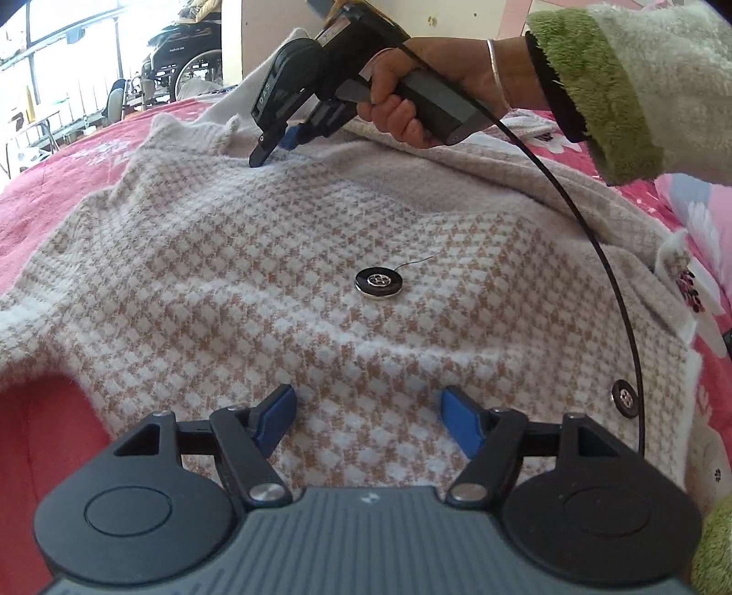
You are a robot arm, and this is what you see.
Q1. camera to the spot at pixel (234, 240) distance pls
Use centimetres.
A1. 21.3

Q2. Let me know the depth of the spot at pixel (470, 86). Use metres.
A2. 0.196

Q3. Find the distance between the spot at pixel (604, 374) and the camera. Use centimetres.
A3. 17.7

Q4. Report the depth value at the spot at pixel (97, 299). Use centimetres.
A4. 16.8

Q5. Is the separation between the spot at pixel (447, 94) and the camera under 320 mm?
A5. Yep.

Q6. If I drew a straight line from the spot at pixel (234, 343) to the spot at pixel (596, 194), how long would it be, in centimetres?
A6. 36.8

